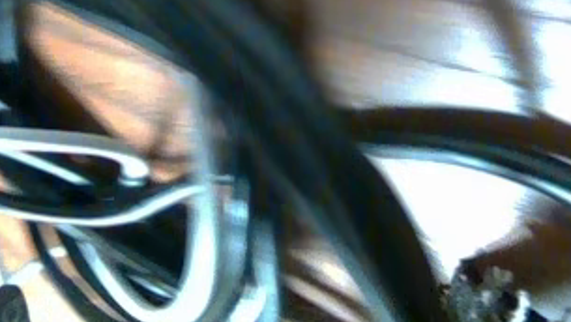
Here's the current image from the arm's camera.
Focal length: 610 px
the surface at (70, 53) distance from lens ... 116mm
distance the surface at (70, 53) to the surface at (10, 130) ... 21mm
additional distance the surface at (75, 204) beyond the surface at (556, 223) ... 44mm
